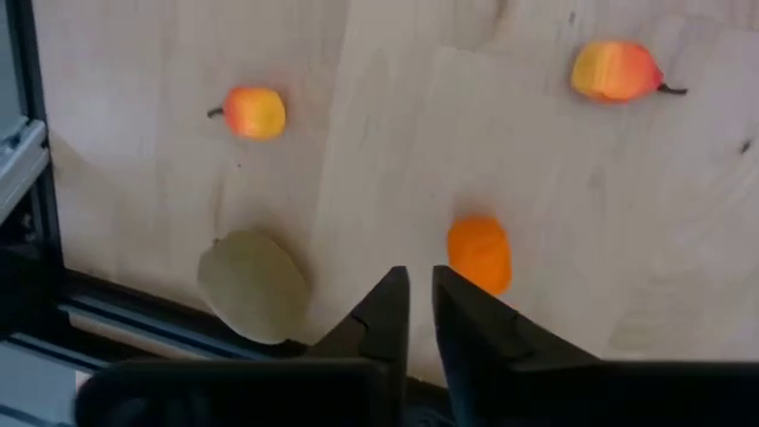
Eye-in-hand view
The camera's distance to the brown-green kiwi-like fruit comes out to 214 mm.
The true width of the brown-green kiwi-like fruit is 69 mm.
